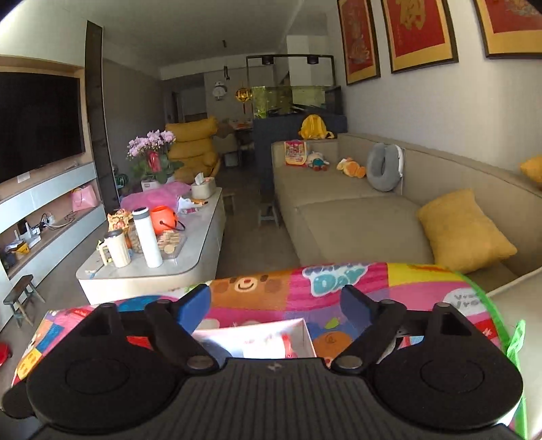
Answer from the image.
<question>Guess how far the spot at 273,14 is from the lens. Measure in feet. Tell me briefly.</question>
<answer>Around 8.6 ft.</answer>
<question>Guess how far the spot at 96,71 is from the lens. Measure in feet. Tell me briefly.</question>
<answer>Around 6.9 ft.</answer>
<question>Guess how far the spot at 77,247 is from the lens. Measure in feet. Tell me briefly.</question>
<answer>Around 6.3 ft.</answer>
